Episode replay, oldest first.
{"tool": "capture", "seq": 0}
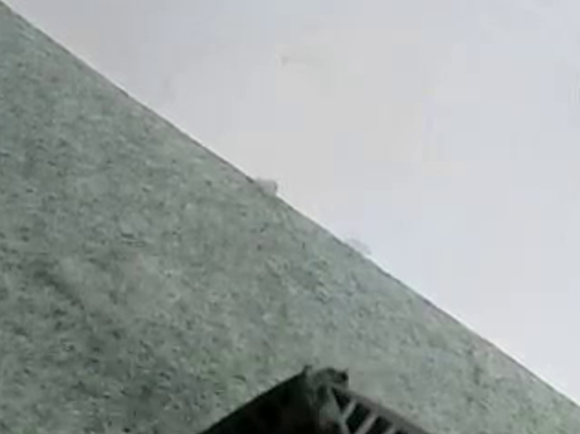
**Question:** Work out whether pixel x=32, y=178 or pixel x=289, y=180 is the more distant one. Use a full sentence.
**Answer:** Of pixel x=32, y=178 and pixel x=289, y=180, the one with the larger depth is pixel x=289, y=180.

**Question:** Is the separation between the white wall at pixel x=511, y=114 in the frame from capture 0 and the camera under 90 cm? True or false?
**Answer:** true

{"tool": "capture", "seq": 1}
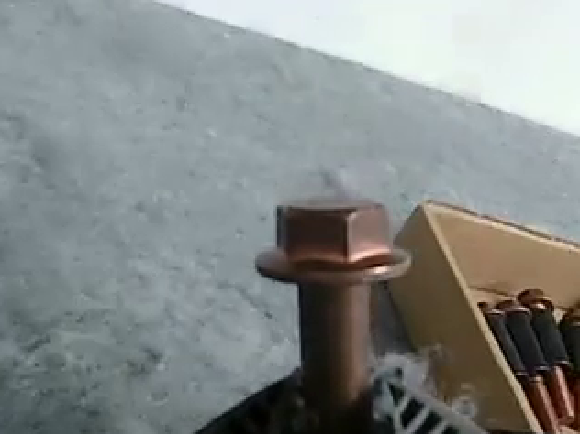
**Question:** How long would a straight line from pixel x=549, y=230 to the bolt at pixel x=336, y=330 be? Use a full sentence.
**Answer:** The bolt at pixel x=336, y=330 lies at a distance from pixel x=549, y=230 of about 42.5 cm.

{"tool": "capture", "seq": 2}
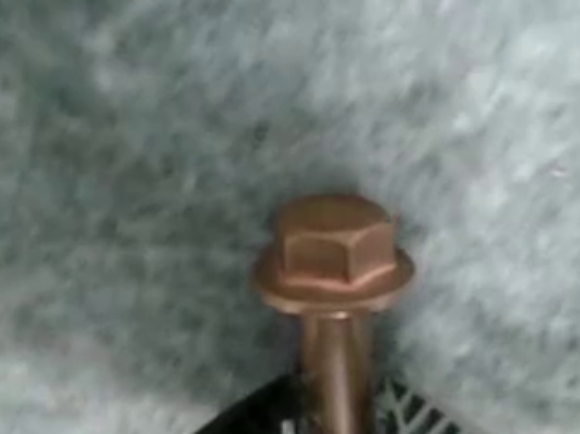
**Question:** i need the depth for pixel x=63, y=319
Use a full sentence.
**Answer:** The range from the camera to pixel x=63, y=319 is 11.9 cm.

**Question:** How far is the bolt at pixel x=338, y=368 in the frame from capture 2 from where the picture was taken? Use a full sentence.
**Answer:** The camera is separated from the bolt at pixel x=338, y=368 in the frame from capture 2 by 10.7 cm.

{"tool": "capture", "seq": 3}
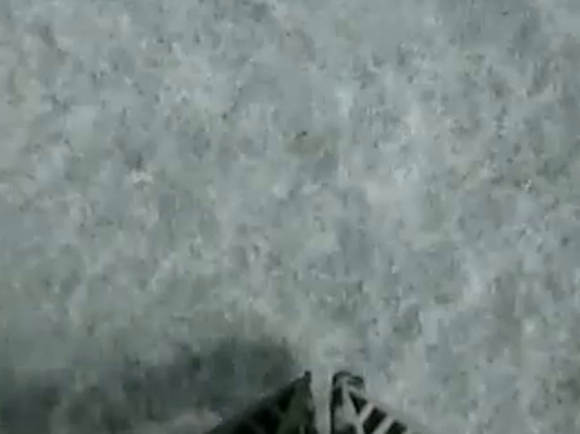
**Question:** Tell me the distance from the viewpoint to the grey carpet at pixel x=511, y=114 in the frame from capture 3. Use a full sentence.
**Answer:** The depth of the grey carpet at pixel x=511, y=114 in the frame from capture 3 is 14.7 cm.

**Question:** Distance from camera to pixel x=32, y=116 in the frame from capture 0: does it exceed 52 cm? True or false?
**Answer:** false

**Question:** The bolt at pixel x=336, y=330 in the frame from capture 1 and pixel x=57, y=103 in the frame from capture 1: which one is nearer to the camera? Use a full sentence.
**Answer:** Between the bolt at pixel x=336, y=330 in the frame from capture 1 and pixel x=57, y=103 in the frame from capture 1, the lens is nearest to the bolt at pixel x=336, y=330 in the frame from capture 1.

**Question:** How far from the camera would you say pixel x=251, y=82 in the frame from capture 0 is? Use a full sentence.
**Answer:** The z-distance from the camera to pixel x=251, y=82 in the frame from capture 0 is 45.5 cm.

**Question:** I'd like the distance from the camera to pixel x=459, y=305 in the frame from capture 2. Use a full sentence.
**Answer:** Relative to the camera, pixel x=459, y=305 in the frame from capture 2 sits at a depth of 10.9 cm.

